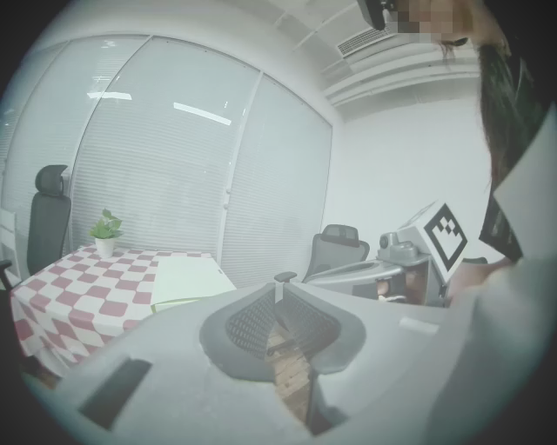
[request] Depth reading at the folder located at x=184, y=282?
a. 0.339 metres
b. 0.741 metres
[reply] a
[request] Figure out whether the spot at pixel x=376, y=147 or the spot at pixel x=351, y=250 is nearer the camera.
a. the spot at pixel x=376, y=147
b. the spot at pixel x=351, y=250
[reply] b
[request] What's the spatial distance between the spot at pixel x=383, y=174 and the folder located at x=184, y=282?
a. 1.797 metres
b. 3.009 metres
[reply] a
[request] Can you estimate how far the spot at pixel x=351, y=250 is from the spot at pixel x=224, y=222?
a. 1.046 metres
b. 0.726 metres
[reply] a
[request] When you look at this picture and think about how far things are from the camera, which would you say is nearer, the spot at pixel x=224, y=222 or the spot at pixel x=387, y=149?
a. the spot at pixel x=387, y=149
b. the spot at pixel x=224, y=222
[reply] b
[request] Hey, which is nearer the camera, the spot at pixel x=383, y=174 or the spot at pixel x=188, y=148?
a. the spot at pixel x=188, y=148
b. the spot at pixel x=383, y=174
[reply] a
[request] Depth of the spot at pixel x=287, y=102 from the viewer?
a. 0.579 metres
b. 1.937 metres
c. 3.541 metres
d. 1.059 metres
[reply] d
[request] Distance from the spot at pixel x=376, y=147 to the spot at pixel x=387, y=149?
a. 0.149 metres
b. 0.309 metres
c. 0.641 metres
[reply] a
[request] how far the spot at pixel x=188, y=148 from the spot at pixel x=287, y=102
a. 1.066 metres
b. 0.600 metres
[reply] a
